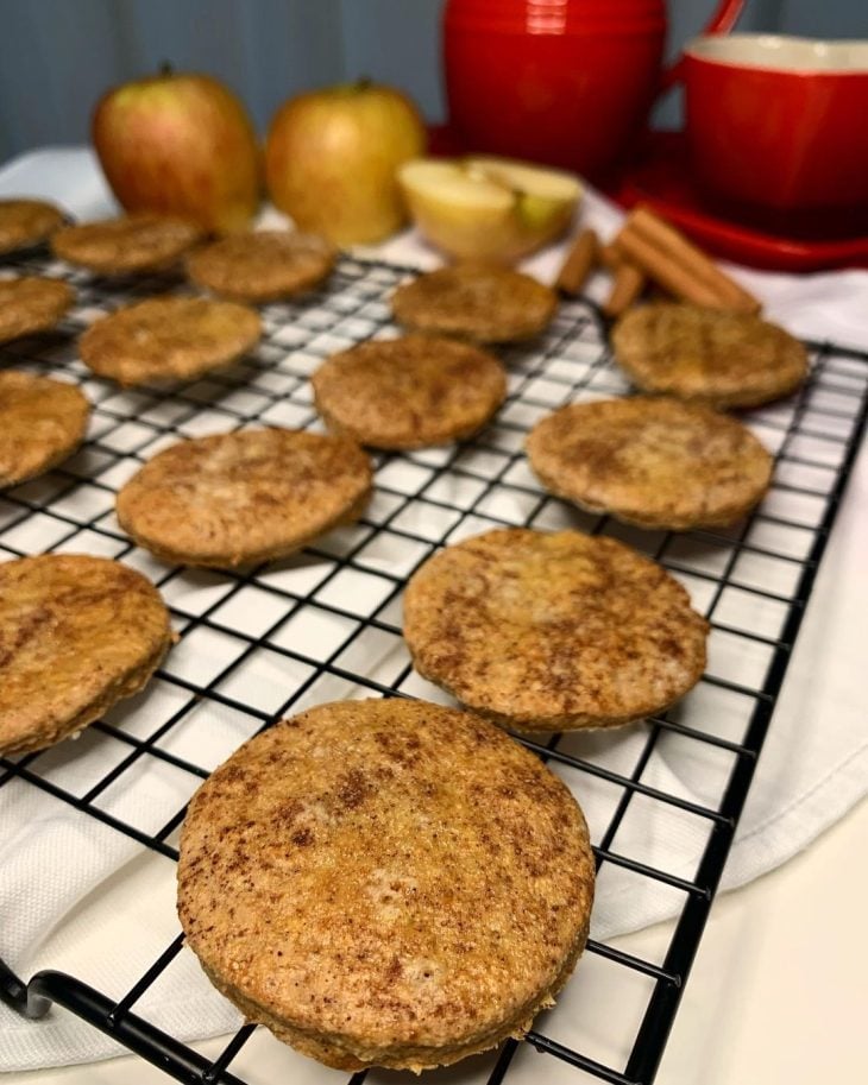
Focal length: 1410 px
What's the z-distance of the red apple at 180,150 from the camera in millimeters? Tell me briefly.
The depth is 611 millimetres.
What's the z-distance of the sliced apple wedge from the camera in millimeters? Tell me briefly.
The depth is 581 millimetres.
What's the z-distance of the bundle of cinnamon stick from the camera in millimeters? Tell me briefly.
The depth is 559 millimetres.
